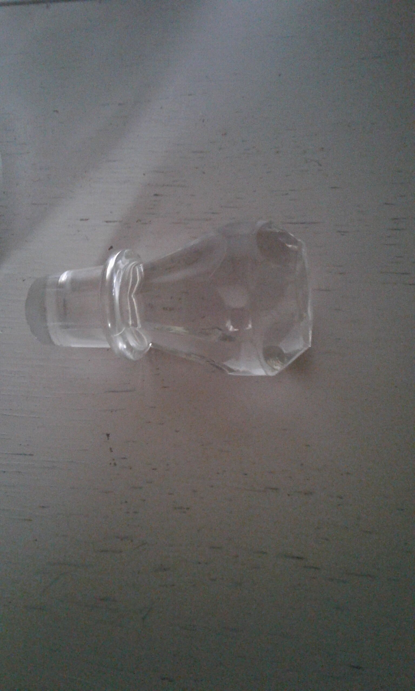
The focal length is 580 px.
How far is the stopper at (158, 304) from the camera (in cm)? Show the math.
Opposite edges: (25, 304), (311, 304)
True size ~ 8.4 cm
Size in pixels = 311 - 25 = 286 px
Depth = focal length * true size / size in pixels = 580 * 8.4 / 286 = 17.0 cm
